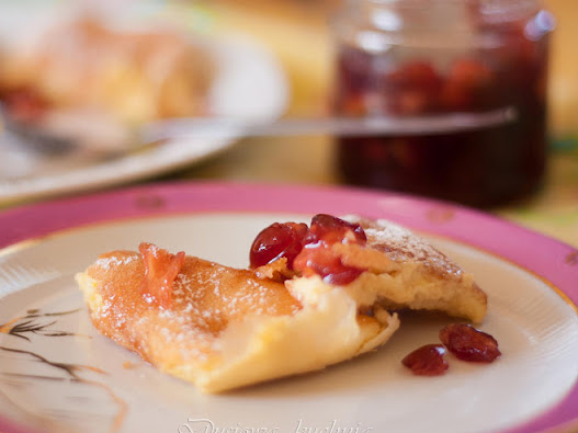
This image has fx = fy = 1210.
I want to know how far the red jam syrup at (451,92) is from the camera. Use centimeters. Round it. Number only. 42
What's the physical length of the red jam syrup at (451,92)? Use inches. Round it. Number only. 3
